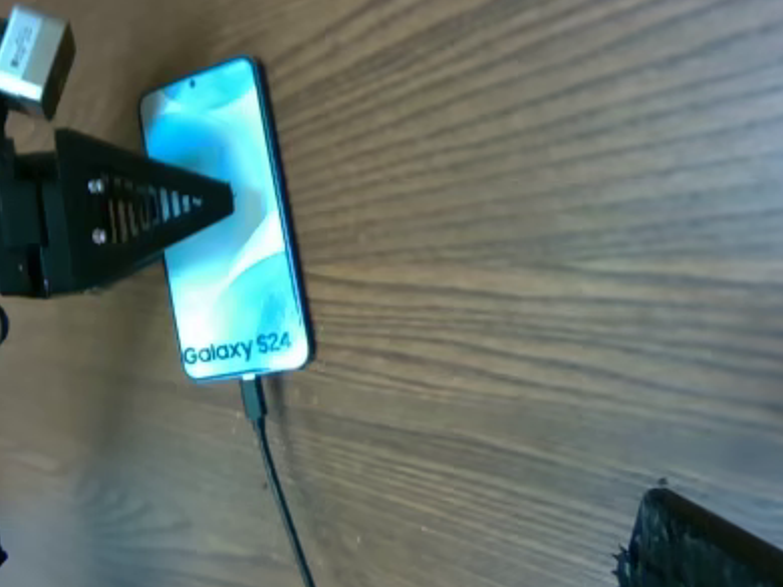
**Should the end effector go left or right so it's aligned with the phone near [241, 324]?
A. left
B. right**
A

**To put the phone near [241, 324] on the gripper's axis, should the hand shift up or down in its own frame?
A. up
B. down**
B

